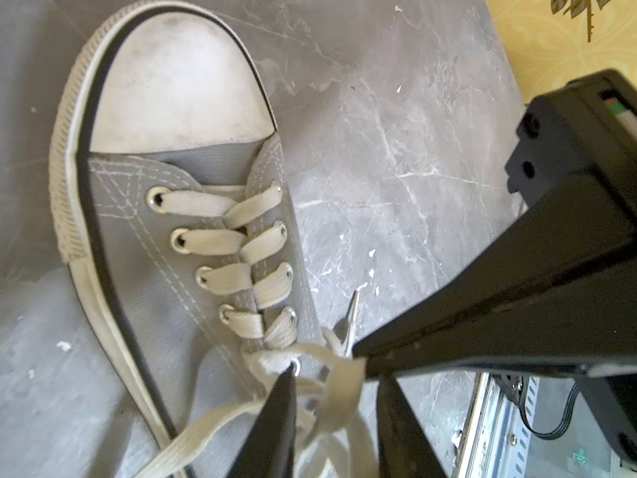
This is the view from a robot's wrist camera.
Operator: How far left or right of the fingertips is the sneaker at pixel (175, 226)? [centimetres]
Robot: 6 cm to the left
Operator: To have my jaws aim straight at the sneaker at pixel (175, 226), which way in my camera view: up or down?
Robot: up
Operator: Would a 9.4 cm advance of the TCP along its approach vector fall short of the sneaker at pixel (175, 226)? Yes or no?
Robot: no
